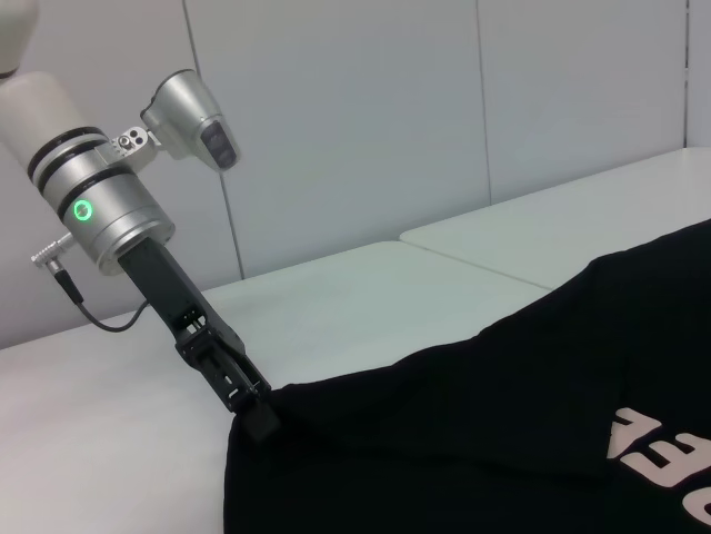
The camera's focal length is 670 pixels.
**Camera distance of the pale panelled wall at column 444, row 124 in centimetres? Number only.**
95.1

